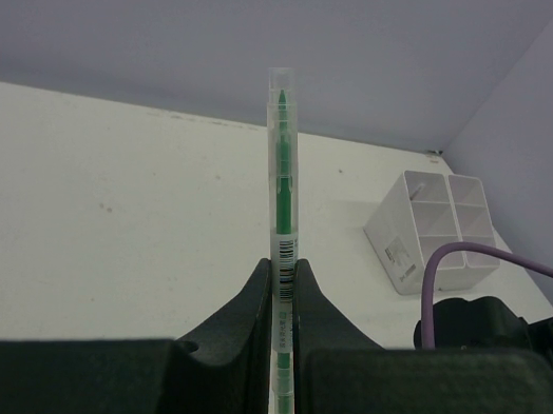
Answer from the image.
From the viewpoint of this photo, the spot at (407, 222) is 0.610 metres away.
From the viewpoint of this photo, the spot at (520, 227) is 0.881 metres away.
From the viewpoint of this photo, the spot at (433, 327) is 0.294 metres away.
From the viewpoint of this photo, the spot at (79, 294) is 0.446 metres away.
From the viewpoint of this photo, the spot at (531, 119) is 0.881 metres away.
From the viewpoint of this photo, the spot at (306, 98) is 0.839 metres away.
